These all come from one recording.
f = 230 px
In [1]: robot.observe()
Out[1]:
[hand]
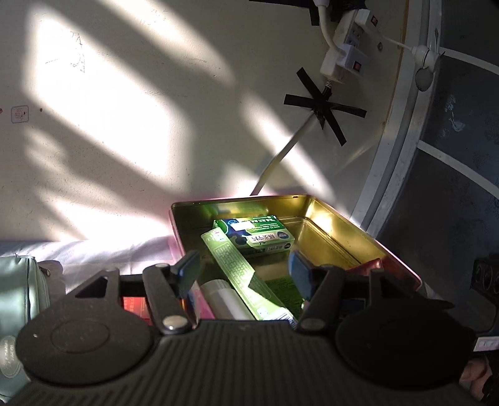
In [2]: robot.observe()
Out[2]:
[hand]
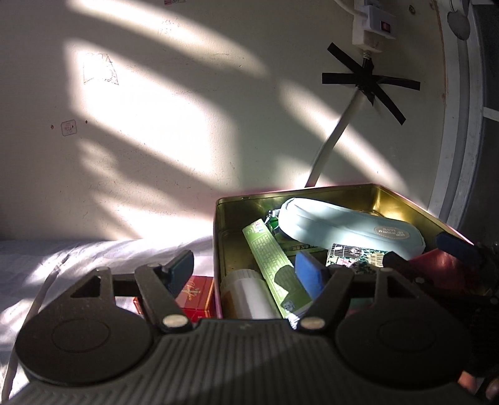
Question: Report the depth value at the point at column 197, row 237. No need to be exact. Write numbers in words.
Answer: Sixteen inches.

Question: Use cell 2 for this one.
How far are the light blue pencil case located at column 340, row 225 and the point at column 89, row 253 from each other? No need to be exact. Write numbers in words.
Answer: Sixteen inches.

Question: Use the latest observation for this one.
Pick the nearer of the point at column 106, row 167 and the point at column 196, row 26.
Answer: The point at column 196, row 26.

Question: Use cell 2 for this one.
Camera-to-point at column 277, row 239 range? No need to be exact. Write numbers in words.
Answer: Thirteen inches.

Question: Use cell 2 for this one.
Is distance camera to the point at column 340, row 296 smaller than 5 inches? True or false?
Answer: True.

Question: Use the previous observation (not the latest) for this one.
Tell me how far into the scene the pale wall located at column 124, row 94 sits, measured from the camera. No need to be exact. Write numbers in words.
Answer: Ten inches.

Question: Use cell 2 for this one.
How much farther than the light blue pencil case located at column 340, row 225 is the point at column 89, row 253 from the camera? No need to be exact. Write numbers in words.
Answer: Two inches.

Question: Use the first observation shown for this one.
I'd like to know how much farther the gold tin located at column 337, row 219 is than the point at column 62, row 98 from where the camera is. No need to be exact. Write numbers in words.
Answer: Nine inches.

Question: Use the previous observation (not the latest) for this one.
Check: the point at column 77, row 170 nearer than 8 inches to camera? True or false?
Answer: False.

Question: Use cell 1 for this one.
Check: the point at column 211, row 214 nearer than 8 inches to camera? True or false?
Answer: False.

